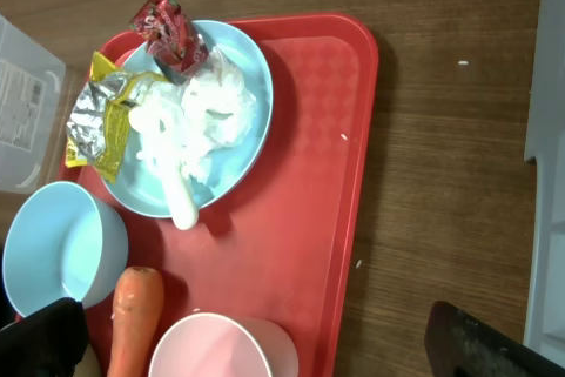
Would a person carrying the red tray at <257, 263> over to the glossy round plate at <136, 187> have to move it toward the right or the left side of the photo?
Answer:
Left.
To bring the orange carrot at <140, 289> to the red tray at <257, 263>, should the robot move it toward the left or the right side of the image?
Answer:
Right.
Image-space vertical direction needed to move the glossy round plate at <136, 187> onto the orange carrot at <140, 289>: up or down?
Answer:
Down.
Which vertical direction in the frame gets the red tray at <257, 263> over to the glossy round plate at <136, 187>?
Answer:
Up.
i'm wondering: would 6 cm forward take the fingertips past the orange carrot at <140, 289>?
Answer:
No.
